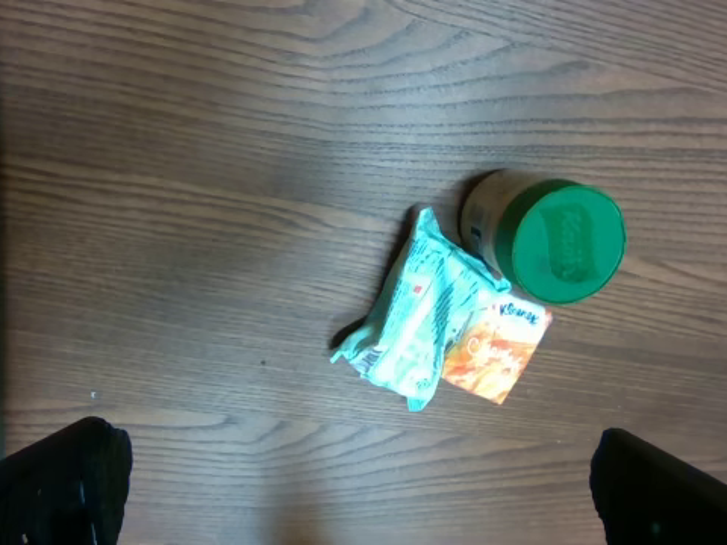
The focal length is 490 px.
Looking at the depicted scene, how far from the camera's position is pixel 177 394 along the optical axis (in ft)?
1.130

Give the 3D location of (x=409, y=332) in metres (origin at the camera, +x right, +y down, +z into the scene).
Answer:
(0.030, 0.039, 0.321)

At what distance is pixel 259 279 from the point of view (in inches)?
12.94

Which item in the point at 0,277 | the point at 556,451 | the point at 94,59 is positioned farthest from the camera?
the point at 556,451

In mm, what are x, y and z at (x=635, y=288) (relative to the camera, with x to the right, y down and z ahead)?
(205, 12, 370)

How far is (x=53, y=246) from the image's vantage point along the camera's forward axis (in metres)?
0.304

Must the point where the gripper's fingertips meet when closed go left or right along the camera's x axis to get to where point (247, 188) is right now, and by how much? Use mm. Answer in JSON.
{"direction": "left", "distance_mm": 71}

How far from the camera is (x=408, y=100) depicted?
308mm

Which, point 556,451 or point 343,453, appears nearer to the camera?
point 343,453

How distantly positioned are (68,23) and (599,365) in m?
0.425

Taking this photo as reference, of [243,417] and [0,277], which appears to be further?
[243,417]

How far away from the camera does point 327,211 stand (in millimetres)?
322

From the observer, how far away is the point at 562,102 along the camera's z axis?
322 mm

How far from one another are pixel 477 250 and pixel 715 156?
19.7 centimetres

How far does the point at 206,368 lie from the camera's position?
13.47 inches

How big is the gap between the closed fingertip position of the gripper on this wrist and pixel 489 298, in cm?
23.5

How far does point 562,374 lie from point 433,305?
0.468 ft

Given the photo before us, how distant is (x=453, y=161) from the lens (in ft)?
1.060

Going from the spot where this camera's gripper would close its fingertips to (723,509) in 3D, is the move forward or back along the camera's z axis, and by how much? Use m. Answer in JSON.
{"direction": "back", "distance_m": 0.030}

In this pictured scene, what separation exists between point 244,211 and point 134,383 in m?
0.145

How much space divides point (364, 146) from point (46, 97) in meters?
0.188

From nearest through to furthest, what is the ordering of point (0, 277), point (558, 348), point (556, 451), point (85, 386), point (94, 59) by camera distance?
1. point (94, 59)
2. point (0, 277)
3. point (85, 386)
4. point (558, 348)
5. point (556, 451)

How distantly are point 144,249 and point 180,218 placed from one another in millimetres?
31

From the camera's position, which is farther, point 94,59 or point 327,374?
point 327,374

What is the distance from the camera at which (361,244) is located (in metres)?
0.331

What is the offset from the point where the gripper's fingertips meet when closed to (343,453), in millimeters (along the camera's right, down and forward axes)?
(-14, 105, 282)

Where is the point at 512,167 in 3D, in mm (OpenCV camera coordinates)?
(100, -70, 330)
